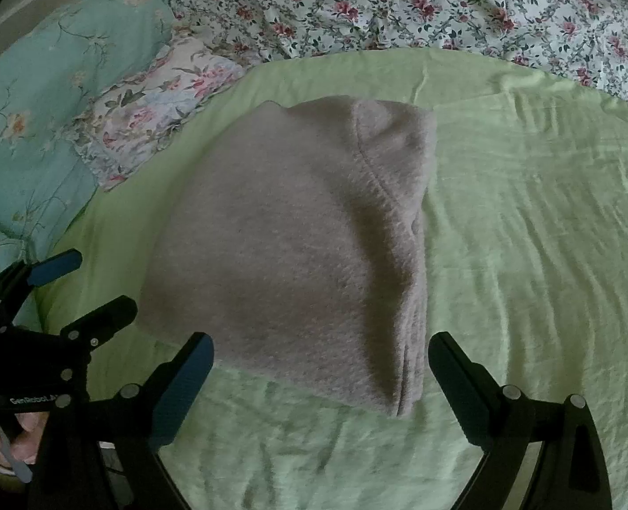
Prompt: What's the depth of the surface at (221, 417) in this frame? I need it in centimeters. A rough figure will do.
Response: 16cm

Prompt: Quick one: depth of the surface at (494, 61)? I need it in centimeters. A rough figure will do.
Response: 31cm

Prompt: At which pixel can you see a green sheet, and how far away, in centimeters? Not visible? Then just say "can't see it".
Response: (544, 240), 17cm

